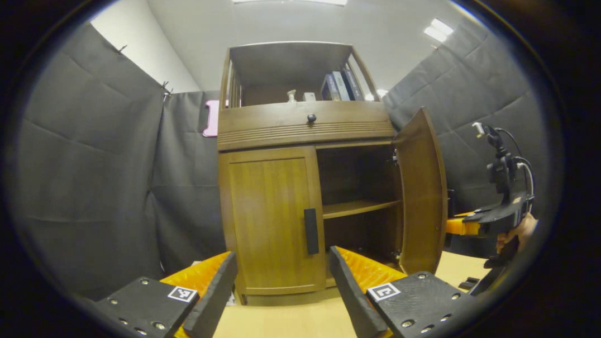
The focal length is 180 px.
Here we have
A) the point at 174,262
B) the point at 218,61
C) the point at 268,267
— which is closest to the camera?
the point at 268,267

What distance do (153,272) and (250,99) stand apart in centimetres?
130.8

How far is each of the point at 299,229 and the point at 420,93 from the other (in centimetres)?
86.9

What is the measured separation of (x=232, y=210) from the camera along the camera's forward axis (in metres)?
0.459

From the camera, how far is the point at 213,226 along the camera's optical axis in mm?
998

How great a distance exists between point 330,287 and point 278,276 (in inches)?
7.82

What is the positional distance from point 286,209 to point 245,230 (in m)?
0.134

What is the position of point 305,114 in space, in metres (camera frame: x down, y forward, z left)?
(-0.203, 0.560, -0.019)

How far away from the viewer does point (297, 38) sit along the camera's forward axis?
1536 millimetres

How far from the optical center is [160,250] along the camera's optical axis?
2.537ft

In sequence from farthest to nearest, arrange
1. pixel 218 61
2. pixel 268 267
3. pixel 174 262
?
pixel 218 61 > pixel 174 262 > pixel 268 267

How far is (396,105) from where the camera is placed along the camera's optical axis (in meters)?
0.782

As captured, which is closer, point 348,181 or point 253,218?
point 253,218

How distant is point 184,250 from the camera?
869mm

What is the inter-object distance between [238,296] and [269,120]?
659 mm

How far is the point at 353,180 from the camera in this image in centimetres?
91.9

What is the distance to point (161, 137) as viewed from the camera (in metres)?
0.972

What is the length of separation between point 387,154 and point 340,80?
46.8cm

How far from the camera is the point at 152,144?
902mm

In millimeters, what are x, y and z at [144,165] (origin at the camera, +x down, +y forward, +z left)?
(-18, 797, 962)

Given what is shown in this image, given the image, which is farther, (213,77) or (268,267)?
(213,77)

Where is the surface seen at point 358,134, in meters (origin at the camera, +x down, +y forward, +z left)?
(-0.126, 0.559, -0.195)
